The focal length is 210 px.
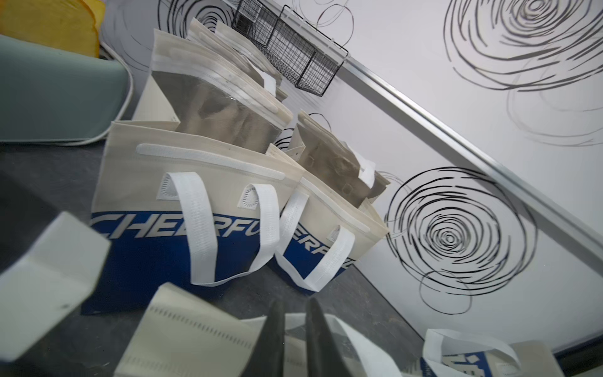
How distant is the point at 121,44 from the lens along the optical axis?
552 mm

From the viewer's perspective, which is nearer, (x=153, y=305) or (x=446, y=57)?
(x=153, y=305)

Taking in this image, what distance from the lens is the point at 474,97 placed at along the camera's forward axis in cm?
48.4

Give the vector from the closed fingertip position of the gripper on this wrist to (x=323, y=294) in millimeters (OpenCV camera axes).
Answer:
(66, 187, 409)

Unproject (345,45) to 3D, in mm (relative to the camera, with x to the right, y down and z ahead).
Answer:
(147, -386, 613)

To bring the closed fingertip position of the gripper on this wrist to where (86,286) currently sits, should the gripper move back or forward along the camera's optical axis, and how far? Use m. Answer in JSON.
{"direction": "back", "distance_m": 0.027}

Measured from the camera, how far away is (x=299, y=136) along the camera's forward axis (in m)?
0.384

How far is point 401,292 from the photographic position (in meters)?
0.639

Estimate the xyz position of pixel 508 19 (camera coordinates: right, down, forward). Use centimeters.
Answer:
(44.3, -32.6, 43.6)

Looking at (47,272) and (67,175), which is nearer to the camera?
(47,272)

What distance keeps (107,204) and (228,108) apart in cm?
18.0

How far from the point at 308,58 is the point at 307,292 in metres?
0.603

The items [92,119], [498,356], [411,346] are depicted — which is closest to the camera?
[498,356]

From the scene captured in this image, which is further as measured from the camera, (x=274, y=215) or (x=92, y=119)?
(x=92, y=119)

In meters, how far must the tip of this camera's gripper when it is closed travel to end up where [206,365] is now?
0.052

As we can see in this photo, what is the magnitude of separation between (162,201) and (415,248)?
640mm

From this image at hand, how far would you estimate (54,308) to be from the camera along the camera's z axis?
64 mm

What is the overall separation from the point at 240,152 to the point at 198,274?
12.2cm

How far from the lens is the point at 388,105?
58.1 centimetres

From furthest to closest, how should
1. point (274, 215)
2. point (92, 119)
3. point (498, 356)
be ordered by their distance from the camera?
point (92, 119) → point (498, 356) → point (274, 215)

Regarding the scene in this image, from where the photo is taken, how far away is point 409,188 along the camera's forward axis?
591 millimetres

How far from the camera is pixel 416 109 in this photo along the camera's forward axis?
1.690 feet

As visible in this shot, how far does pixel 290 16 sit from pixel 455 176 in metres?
0.626

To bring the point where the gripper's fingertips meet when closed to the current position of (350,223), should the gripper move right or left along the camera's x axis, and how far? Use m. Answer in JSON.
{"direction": "right", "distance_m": 0.081}

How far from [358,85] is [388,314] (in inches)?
23.92

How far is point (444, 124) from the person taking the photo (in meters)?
0.493

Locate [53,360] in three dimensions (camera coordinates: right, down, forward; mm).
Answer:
(-263, 176, 229)
